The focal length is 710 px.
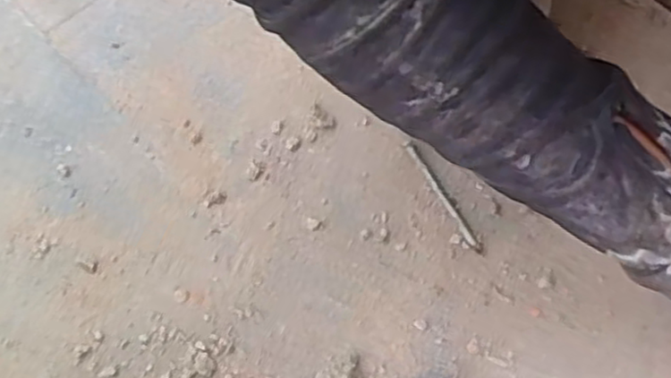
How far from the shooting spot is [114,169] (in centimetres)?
40.2

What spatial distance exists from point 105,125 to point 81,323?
0.12 m

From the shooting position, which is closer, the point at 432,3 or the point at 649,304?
the point at 432,3

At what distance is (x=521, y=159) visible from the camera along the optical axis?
0.854 ft

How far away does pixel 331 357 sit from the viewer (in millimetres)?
355

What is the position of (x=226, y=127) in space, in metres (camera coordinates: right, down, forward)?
(-0.063, -0.035, 0.411)

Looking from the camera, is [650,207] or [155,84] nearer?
[650,207]

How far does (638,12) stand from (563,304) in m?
0.20

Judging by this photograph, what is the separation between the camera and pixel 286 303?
0.37 meters

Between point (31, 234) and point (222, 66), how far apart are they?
0.14 metres

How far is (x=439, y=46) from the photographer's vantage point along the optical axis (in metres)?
0.25

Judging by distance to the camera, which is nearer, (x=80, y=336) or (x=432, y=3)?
(x=432, y=3)

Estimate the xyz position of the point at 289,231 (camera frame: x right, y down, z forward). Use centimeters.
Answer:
(-2.5, 2.3, 38.3)

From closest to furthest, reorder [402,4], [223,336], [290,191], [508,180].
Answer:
[402,4] < [508,180] < [223,336] < [290,191]

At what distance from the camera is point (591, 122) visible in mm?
256

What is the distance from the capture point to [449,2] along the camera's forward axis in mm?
251

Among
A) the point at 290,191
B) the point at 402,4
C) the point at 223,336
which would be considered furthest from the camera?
the point at 290,191

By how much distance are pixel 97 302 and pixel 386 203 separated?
0.526ft

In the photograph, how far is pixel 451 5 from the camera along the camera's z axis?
25.1cm

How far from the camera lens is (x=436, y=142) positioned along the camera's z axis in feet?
0.89

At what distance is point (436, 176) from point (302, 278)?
92mm

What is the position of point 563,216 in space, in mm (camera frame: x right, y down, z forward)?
(87, 10, 271)

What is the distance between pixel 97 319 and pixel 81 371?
1.04 inches
